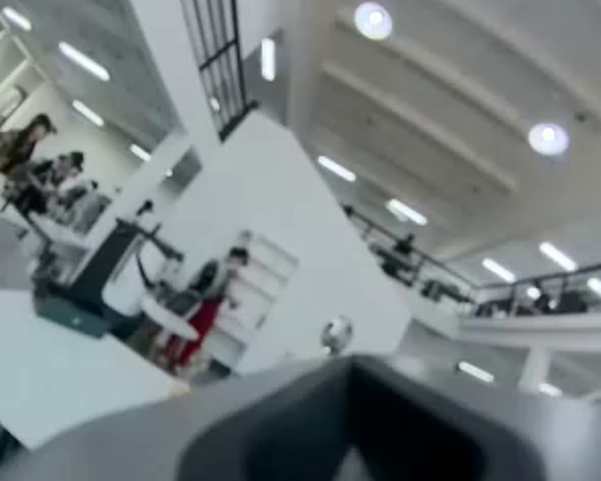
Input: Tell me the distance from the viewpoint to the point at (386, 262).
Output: Approximately 650.6 centimeters
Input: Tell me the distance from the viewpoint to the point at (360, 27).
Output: Approximately 350.2 centimeters
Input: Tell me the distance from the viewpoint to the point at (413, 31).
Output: Approximately 440.9 centimeters
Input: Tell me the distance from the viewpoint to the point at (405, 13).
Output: Approximately 418.7 centimeters
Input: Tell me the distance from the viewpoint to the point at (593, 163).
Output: Approximately 360.9 centimeters
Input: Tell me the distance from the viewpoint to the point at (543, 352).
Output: Approximately 333.4 centimeters
